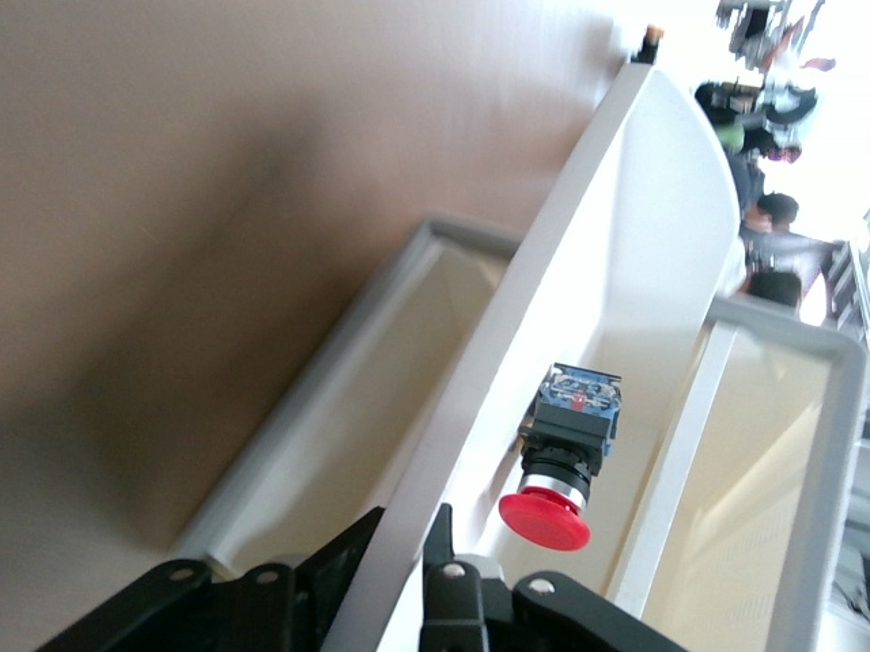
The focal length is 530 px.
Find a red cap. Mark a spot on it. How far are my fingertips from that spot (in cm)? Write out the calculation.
Where the fingertips would meet: at (406, 530), depth ≈ 16.4 cm
Red cap: at (538, 512), depth ≈ 19.8 cm
Forward = object depth − fingertip depth = 19.8 − 16.4 = 3.4 cm
Right of the fingertips ≈ 4.8 cm
Down from the fingertips ≈ 0.6 cm
Straight-line distance = √(forward² + right² + down²) = √(3.4² + 4.8² + 0.6²) = 5.9 cm
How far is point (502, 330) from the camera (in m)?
0.14
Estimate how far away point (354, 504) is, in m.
0.39
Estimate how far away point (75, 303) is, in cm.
19.5
